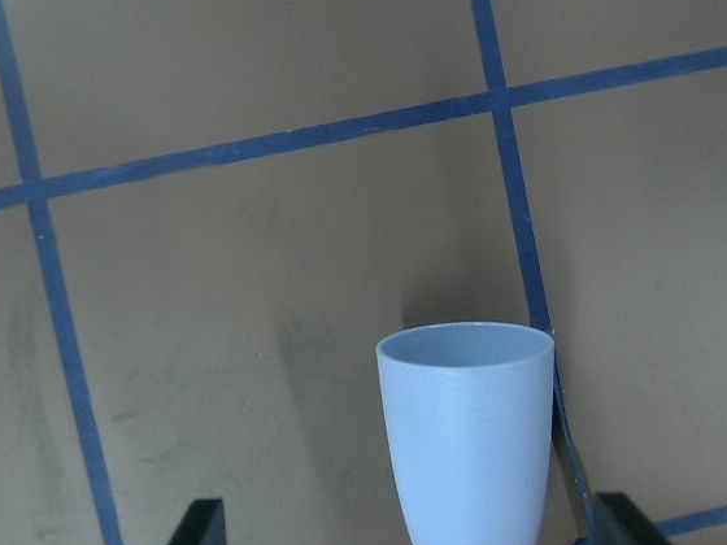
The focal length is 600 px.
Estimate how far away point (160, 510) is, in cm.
30.9
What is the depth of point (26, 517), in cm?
30.6
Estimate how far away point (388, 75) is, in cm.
29.9
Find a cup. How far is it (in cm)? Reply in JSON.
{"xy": [465, 387], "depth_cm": 23.5}
